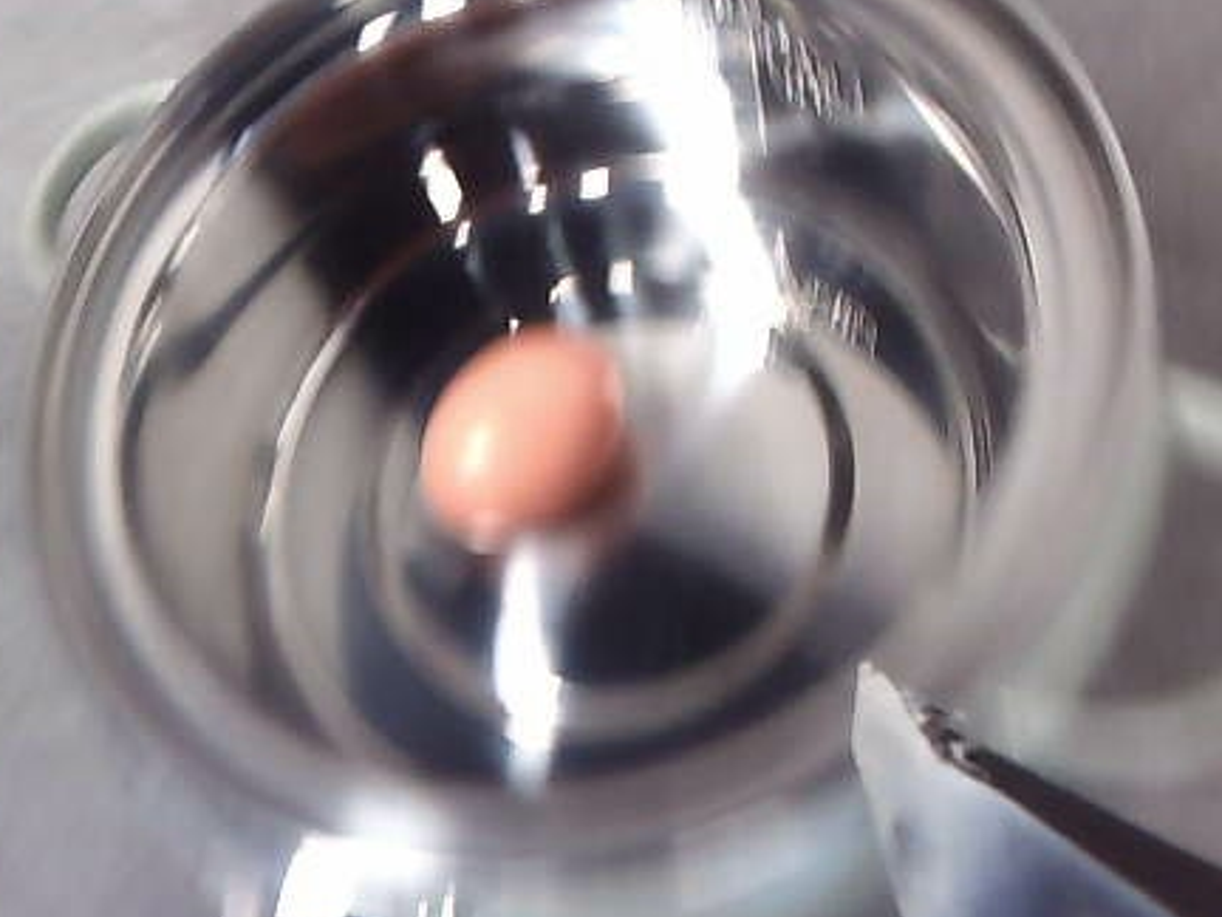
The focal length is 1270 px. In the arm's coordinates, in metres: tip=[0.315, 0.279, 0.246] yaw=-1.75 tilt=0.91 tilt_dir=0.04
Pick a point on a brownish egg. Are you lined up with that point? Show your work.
Brownish egg: pixel (527, 428)
Going straight down, the gripper lands at: (580, 909)
Offset right in the picture ~ -0.013 m
Offset up in the picture ~ 0.121 m
Picture right, in the arm's axes = (cos(yaw), sin(yaw)) = (cos(-1.75), sin(-1.75)) = (-0.178, -0.984)
Picture up, in the arm's axes = (-sin(yaw), cos(yaw)) = (0.984, -0.178)
Move = offset right * picture right + offset up * picture up = -0.013 * (-0.178, -0.984) + 0.121 * (0.984, -0.178) = (0.121, -0.009) m
Goal = tip + move = (0.315, 0.279) + (0.121, -0.009) = (0.436, 0.270) m
Distance to move = sqrt(0.121**2 + (-0.009)**2) = 0.121 m
Lined up (within 0.02 m)? 0.121 >= 0.02, so no
